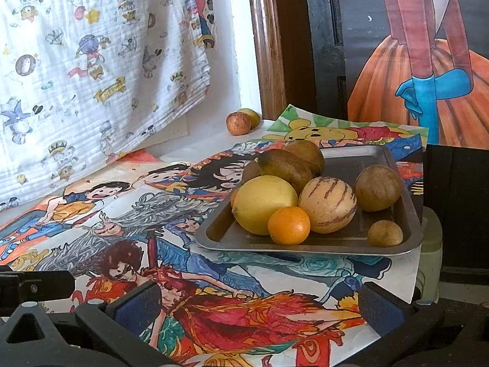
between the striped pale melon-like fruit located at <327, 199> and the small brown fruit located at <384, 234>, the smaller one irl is the small brown fruit.
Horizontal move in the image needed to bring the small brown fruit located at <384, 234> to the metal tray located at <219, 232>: left.
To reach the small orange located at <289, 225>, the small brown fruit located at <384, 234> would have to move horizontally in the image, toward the left.
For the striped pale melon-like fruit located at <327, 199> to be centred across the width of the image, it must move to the left.
